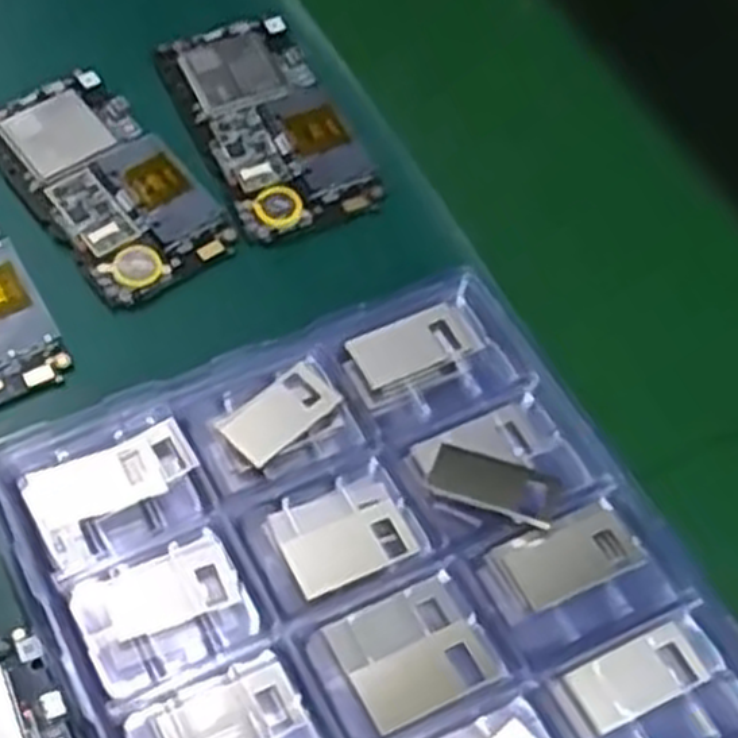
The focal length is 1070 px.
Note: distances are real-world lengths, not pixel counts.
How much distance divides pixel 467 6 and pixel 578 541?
34.2 centimetres

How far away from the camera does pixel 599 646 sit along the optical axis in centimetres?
36.0

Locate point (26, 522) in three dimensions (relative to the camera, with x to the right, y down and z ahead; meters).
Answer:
(-0.115, 0.052, 0.346)

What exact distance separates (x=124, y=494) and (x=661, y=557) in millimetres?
183

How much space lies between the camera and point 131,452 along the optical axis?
0.372 metres

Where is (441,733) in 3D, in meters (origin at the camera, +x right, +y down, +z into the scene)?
(0.022, 0.114, 0.334)

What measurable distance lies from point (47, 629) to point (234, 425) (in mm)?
101

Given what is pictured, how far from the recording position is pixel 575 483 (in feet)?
1.271

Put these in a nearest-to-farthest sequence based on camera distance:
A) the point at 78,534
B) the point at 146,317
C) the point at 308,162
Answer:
the point at 78,534, the point at 146,317, the point at 308,162

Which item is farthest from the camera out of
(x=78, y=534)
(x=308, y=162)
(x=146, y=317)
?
(x=308, y=162)

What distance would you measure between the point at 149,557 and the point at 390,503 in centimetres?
8.5

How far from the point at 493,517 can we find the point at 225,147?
0.724ft

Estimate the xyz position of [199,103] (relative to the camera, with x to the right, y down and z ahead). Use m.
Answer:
(-0.080, -0.123, 0.506)

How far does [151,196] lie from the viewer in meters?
0.474

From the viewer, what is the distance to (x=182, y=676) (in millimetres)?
332

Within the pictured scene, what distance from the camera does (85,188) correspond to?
47.0cm

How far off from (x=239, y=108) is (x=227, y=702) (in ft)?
0.937

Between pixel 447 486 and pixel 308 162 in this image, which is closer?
pixel 447 486

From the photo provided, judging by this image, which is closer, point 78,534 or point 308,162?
point 78,534

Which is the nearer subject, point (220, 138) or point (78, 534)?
point (78, 534)

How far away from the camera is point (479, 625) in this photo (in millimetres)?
357

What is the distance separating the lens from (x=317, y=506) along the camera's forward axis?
37.2 centimetres

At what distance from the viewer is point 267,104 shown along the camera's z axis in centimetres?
50.8
